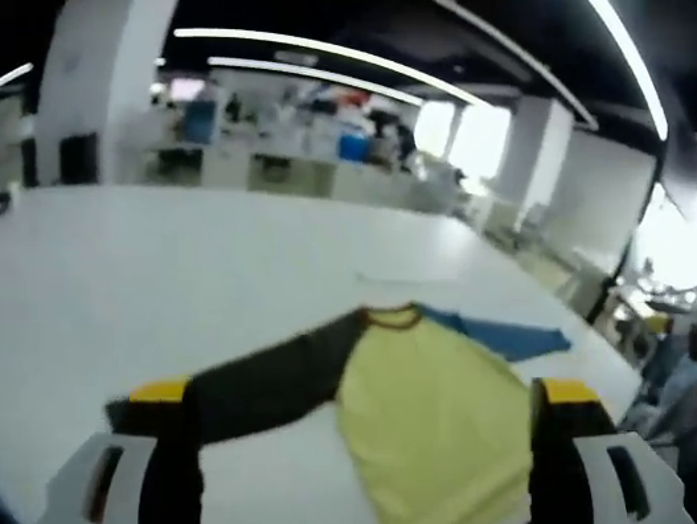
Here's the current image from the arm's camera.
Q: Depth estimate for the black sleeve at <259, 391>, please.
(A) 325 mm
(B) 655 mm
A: A
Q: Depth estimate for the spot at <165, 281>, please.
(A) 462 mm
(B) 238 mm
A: A
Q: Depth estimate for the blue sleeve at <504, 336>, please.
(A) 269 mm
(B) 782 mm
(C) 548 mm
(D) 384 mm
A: C
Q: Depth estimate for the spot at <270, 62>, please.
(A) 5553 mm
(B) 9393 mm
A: A
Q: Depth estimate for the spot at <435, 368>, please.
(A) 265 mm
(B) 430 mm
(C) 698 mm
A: B
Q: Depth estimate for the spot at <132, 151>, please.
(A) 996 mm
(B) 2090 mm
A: B
